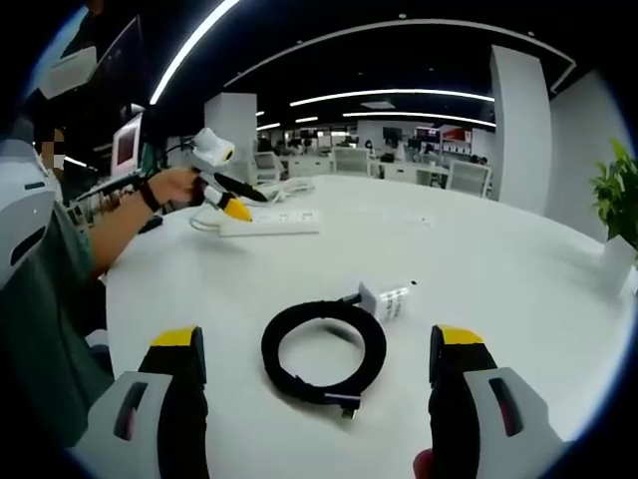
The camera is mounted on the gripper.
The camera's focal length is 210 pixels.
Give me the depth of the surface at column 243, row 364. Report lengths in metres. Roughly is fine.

Depth: 0.15 metres.

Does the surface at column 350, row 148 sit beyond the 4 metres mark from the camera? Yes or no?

no

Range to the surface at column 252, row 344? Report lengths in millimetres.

Roughly 174 millimetres from the viewpoint.

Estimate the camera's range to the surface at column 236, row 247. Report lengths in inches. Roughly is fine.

I'd say 14 inches.

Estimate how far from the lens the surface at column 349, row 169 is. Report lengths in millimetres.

It's about 2511 millimetres away.

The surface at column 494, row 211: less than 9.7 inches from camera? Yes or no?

no

